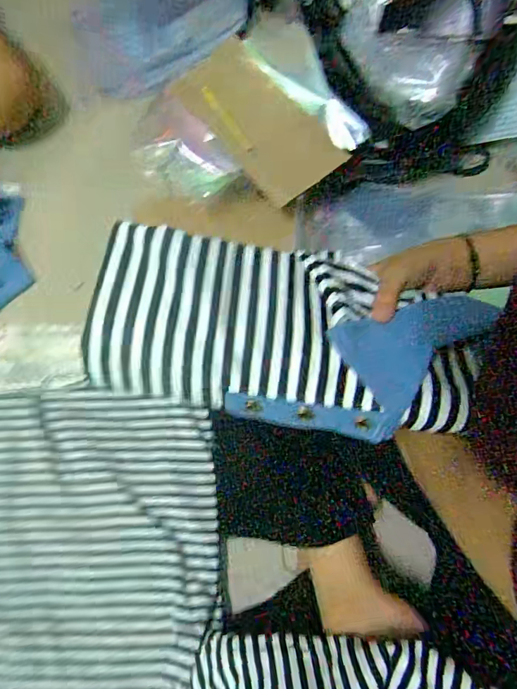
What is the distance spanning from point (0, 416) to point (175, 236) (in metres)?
0.408

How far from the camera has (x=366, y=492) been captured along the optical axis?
21.03 inches

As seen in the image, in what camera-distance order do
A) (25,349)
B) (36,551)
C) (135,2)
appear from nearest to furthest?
(36,551), (25,349), (135,2)

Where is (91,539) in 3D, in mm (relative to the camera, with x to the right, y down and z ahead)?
(-201, 235, 556)

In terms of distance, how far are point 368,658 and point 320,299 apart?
32.4 centimetres

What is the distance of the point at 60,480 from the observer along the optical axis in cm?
57.8

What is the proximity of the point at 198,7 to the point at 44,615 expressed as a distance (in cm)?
98.3

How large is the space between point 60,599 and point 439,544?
42.8cm

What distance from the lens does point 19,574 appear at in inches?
21.45

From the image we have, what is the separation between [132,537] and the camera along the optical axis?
0.552 meters

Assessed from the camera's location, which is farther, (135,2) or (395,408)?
(135,2)

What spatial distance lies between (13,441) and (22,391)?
65 mm

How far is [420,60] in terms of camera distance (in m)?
0.646

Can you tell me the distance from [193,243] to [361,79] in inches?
18.25

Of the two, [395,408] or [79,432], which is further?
[79,432]

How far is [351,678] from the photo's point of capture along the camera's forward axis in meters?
0.400

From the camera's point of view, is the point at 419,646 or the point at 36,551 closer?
the point at 419,646

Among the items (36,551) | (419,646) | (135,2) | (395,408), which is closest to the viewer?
(395,408)

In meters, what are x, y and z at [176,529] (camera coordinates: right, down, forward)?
(-0.098, 0.221, 0.553)

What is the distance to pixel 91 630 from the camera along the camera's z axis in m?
0.518

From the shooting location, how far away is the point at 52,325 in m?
0.677

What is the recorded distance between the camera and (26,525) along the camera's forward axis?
56.2 centimetres

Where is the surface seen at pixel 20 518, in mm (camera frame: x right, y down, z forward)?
(-291, 212, 564)
